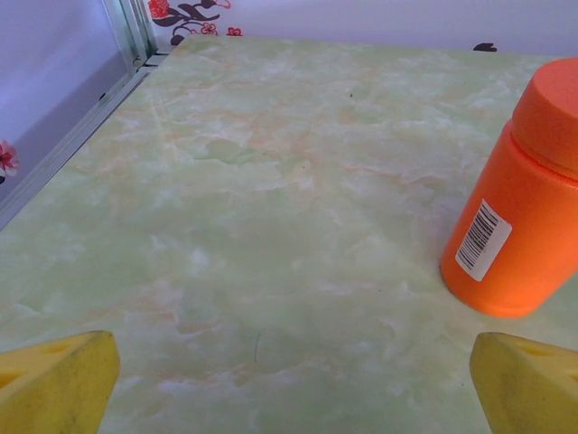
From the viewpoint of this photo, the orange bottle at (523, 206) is 130 mm away.
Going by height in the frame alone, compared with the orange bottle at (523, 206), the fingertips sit lower.
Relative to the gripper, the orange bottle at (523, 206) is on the right.
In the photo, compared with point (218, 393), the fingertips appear higher.
